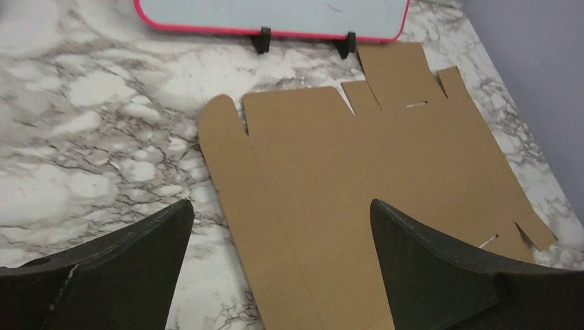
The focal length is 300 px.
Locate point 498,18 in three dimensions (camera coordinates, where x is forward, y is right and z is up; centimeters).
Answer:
(74.6, 51.7, 38.1)

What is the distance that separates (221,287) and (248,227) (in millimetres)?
63

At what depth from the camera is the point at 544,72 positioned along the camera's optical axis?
0.68 meters

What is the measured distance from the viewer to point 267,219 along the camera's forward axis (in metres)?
0.33

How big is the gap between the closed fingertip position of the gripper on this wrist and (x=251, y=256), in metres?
0.17

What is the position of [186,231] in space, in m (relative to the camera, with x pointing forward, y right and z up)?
(0.140, -0.051, -0.030)

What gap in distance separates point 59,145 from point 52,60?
0.09m

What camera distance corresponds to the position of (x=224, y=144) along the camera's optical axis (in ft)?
1.09

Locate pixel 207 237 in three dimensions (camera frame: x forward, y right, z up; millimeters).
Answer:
(294, -86, -68)

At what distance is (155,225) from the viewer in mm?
109

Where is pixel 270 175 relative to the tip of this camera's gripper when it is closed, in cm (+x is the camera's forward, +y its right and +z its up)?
(19.9, -2.0, 1.0)

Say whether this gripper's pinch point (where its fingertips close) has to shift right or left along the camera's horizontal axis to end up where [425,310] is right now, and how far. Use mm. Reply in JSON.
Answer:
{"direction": "right", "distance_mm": 46}

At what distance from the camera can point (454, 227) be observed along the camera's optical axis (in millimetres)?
452

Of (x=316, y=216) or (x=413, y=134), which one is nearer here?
(x=316, y=216)

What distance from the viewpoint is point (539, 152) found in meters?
0.67

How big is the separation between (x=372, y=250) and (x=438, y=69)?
0.44 metres

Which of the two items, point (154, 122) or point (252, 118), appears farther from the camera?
point (252, 118)

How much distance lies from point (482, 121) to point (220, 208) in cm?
56.2

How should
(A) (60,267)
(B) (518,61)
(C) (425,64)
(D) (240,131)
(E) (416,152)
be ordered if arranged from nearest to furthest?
1. (A) (60,267)
2. (D) (240,131)
3. (E) (416,152)
4. (C) (425,64)
5. (B) (518,61)

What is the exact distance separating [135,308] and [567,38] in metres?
0.91

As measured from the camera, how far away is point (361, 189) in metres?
0.40

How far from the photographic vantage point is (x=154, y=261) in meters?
0.11

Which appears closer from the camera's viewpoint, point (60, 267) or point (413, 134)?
point (60, 267)

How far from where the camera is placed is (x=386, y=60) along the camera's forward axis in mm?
529

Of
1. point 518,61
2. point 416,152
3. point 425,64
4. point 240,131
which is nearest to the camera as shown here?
point 240,131

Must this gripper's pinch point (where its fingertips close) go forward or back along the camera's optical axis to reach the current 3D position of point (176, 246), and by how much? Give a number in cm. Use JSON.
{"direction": "back", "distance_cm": 2.1}

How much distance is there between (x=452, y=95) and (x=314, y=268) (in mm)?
462
